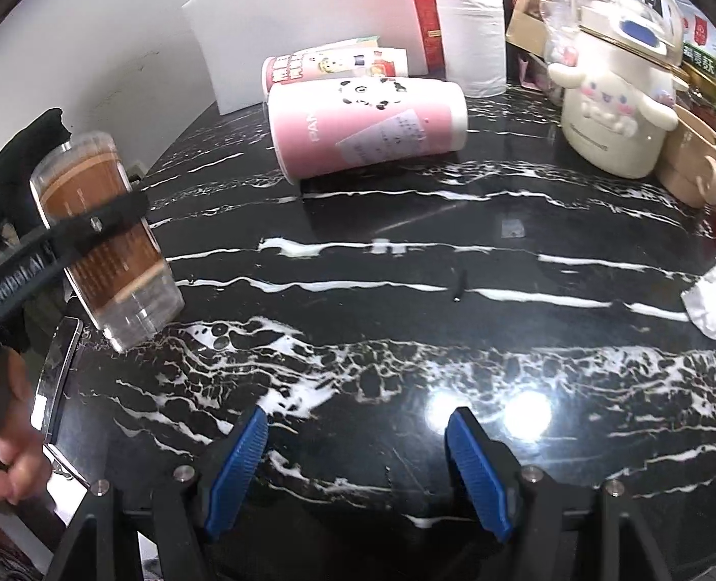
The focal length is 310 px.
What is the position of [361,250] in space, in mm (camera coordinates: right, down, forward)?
(2, -26, 200)

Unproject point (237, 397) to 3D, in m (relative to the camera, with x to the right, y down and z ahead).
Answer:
(-0.070, 0.060, 0.162)

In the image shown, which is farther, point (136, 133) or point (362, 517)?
point (136, 133)

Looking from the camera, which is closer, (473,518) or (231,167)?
(473,518)

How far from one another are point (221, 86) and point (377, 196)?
16.94 inches

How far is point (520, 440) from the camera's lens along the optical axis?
0.386ft

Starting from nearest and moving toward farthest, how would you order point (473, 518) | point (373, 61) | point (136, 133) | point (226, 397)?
point (473, 518)
point (226, 397)
point (373, 61)
point (136, 133)

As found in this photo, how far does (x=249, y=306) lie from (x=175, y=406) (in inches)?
3.32

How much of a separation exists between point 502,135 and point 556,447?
26.2 cm

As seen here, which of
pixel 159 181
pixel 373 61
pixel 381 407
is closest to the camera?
pixel 381 407

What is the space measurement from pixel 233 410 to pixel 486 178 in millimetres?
236

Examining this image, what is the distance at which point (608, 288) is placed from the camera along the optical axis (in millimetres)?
145

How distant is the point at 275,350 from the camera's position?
0.570 ft

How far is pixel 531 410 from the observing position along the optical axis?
12.4 centimetres

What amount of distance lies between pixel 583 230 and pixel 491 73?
0.238 meters

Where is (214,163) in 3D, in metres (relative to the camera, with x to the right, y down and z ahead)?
(-0.177, -0.164, 0.341)

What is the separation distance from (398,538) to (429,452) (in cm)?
4.4

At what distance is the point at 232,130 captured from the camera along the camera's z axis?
1.309 feet

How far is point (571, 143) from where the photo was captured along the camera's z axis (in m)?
0.211

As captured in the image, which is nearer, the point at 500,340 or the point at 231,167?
the point at 500,340

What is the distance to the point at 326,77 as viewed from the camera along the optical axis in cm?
29.5

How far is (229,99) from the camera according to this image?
1.447 feet

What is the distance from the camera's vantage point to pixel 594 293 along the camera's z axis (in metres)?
0.146
